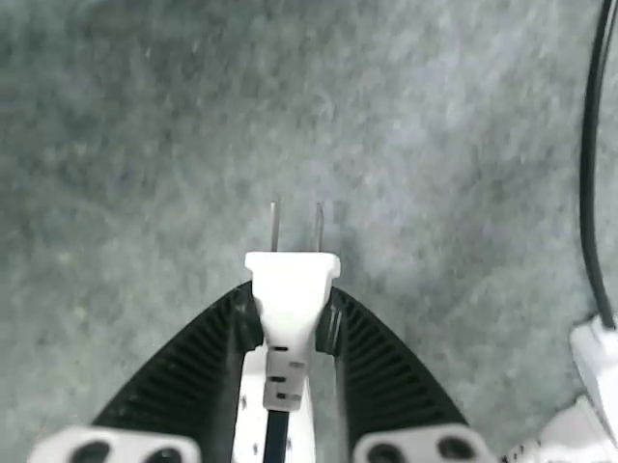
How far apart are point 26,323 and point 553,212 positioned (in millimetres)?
181

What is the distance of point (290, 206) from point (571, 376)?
0.131 m

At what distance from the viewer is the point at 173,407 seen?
8.5cm

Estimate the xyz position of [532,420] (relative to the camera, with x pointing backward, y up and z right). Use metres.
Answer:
(-0.179, -0.077, 0.088)

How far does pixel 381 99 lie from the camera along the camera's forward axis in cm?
12.7

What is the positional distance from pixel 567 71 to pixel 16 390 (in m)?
0.213

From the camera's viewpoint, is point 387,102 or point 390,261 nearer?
point 387,102

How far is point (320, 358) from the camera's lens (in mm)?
161

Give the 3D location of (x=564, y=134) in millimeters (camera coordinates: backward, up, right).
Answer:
(-135, 31, 76)

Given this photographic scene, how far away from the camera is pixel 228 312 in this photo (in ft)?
0.383

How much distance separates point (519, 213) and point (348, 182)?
59 millimetres

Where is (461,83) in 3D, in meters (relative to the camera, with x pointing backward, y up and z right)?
(-0.127, 0.044, 0.042)

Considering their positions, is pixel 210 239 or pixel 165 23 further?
pixel 210 239

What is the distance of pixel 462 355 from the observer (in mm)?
165

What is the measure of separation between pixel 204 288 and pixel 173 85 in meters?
0.065

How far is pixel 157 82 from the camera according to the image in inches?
4.81

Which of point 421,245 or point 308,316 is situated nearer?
point 308,316

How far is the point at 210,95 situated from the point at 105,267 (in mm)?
66

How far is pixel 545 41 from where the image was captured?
0.125 metres

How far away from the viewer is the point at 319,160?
0.133 metres

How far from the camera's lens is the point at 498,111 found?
0.430ft
